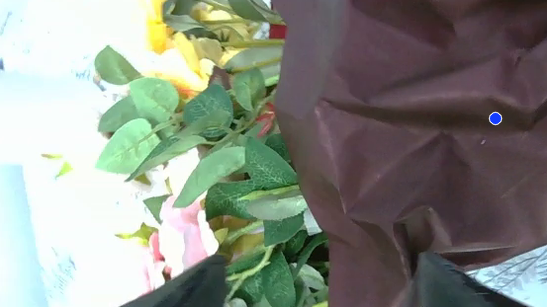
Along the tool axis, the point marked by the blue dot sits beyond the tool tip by 2 inches.
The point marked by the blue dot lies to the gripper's right.
